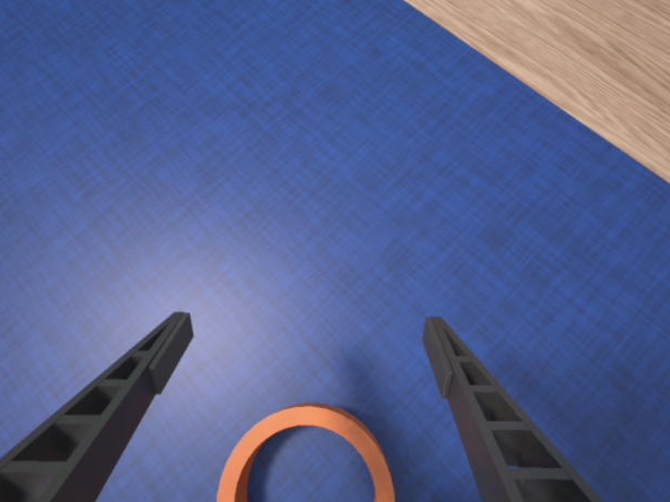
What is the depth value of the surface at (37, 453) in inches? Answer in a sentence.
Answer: The distance between the lens and the surface at (37, 453) is 3.3in.
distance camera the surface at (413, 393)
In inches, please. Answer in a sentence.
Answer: The surface at (413, 393) lies at roughly 9.1in from the camera.
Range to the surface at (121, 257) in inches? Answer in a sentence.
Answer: The image puts the surface at (121, 257) at a depth of 10.6in.
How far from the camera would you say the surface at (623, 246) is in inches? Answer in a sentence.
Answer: Judging by eye, the surface at (623, 246) is 9.8in from the camera.
